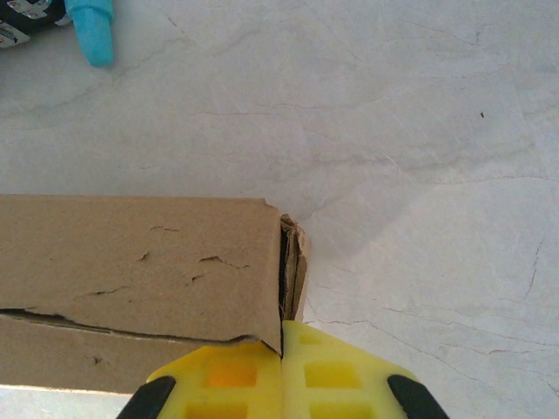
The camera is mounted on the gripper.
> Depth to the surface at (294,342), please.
about 0.078 metres
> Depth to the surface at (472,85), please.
about 0.242 metres
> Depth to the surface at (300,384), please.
about 0.063 metres
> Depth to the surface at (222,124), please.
about 0.264 metres
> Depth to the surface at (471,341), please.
about 0.249 metres
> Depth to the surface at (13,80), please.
about 0.283 metres
